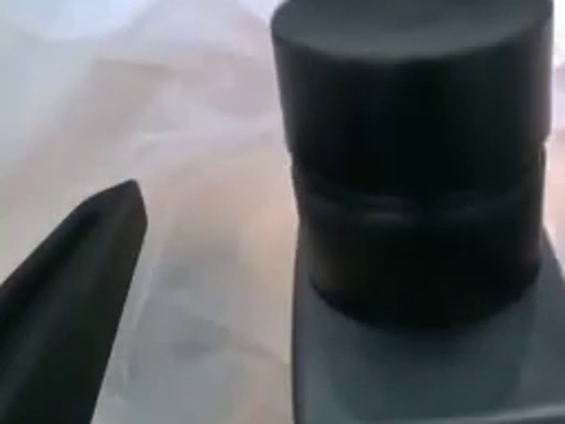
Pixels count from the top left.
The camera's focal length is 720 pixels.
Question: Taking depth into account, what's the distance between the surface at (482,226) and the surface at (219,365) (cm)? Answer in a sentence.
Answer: Going straight from the surface at (482,226) to the surface at (219,365) covers 12.0 cm.

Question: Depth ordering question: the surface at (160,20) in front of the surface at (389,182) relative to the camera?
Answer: no

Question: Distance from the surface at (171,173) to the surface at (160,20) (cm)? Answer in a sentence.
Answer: The surface at (171,173) lies at a distance from the surface at (160,20) of about 4.1 cm.

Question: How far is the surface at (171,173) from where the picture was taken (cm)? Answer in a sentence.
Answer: Along the camera's viewing axis, the surface at (171,173) is 15.4 cm out.

